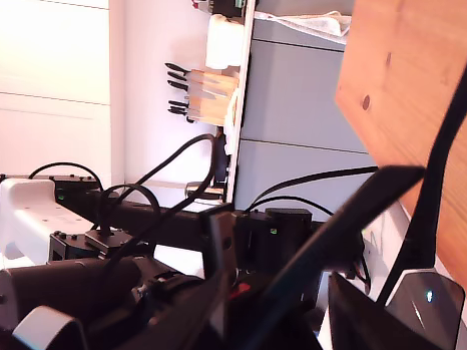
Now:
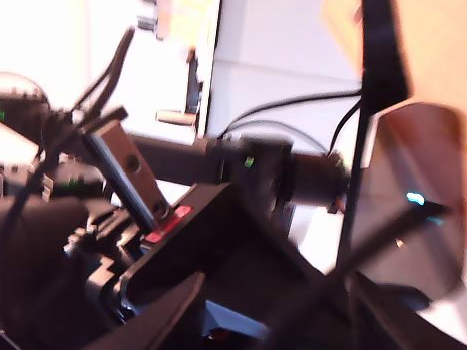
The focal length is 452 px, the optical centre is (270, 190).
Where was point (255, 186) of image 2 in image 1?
[280, 255]
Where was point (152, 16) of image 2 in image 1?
[183, 101]
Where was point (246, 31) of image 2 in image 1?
[269, 110]
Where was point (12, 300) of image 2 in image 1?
moved
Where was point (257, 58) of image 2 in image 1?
[280, 134]
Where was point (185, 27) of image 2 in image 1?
[214, 109]
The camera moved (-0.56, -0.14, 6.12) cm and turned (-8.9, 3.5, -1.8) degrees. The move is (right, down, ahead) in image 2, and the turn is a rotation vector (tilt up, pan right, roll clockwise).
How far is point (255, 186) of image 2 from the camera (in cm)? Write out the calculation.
Same point in image 1: (280, 255)
Lens distortion: small
Corrected for the turn = (280, 255) rotated by (8.9, -3.5, 1.8) degrees = (251, 184)
Disparity in x = 251 − 255 = -4 px, too small to triangulate
Depth by eye ≈ 47.5 cm
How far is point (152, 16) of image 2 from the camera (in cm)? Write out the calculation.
Same point in image 1: (183, 101)
Lens distortion: small
Corrected for the turn = (183, 101) rotated by (8.9, -3.5, 1.8) degrees = (153, 20)
Disparity in y = 20 − 16 = 4 px, too small to triangulate
Depth by eye ≈ 320.7 cm
